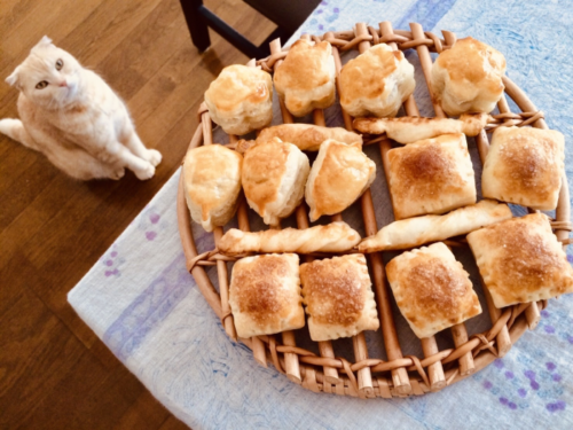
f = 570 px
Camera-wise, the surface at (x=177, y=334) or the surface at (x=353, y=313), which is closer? the surface at (x=353, y=313)
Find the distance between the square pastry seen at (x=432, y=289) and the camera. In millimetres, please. 444 millimeters
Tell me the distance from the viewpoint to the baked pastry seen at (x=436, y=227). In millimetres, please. 467 millimeters
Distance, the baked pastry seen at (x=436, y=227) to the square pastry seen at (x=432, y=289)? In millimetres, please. 53 millimeters
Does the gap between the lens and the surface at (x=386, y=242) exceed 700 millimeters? no
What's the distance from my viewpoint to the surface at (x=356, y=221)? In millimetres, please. 511 millimeters
